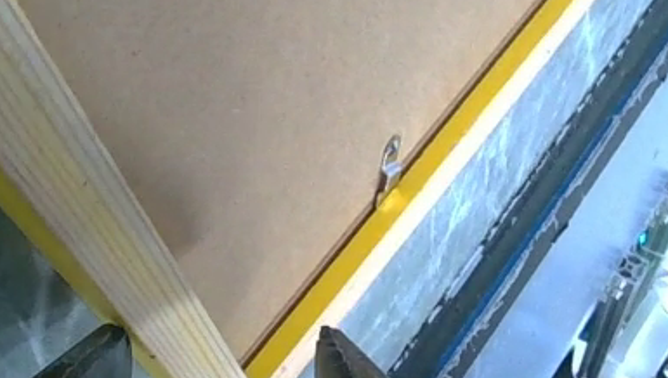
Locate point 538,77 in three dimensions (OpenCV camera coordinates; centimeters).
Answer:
(8.6, -4.7, 33.4)

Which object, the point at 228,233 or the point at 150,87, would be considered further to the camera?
the point at 228,233

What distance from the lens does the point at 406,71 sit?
0.715 feet

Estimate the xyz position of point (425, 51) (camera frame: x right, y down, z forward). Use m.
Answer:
(0.025, -0.039, 0.222)

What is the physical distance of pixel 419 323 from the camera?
0.35 m

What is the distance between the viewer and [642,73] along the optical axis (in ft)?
1.60

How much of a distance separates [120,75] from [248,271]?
79 millimetres

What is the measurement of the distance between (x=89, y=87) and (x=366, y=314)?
18.8 cm

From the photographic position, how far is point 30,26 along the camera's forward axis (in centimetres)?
10.2

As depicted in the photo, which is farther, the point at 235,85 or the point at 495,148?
the point at 495,148

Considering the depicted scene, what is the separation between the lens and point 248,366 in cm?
20.9

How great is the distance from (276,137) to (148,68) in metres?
0.05

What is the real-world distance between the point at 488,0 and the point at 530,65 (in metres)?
0.04

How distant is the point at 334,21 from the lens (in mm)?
179

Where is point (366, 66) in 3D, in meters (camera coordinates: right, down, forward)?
(0.008, -0.031, 0.199)

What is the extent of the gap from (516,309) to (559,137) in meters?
0.14

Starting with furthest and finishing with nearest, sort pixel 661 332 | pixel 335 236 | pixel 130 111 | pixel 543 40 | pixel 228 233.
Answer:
pixel 661 332 → pixel 543 40 → pixel 335 236 → pixel 228 233 → pixel 130 111

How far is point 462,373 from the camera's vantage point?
0.46 meters

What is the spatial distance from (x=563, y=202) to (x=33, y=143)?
0.40 metres

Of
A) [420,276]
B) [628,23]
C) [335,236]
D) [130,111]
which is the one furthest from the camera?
[628,23]

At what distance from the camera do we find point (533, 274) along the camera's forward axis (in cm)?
49.7

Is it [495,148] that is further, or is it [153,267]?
[495,148]

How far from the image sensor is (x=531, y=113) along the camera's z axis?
348 millimetres
